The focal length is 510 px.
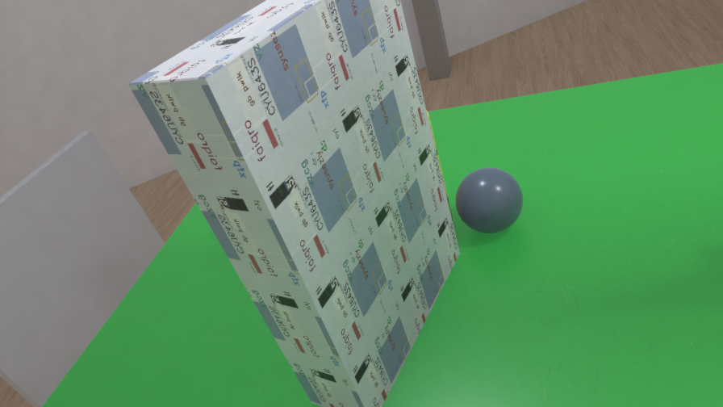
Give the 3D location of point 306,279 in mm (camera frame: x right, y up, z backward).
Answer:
(-33, -45, -306)

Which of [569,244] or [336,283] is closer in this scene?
[336,283]

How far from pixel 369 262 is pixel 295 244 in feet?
0.280

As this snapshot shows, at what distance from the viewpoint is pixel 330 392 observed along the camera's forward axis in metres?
0.388

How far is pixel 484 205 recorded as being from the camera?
48.5 cm

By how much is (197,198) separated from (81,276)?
169.9 cm

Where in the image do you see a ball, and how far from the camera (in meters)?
(489, 200), 0.483 meters

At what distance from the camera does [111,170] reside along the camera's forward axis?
6.280 ft

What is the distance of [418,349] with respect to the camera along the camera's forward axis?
0.434m

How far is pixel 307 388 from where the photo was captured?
40.6 centimetres

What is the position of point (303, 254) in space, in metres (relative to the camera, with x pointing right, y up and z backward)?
(-0.034, -0.030, -0.302)

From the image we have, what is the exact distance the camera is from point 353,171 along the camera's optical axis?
340 millimetres

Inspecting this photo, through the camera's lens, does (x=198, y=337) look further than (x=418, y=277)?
Yes

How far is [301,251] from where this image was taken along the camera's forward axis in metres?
0.300

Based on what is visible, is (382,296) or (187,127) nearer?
(187,127)

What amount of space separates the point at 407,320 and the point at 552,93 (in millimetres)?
457

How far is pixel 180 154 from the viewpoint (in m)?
0.281
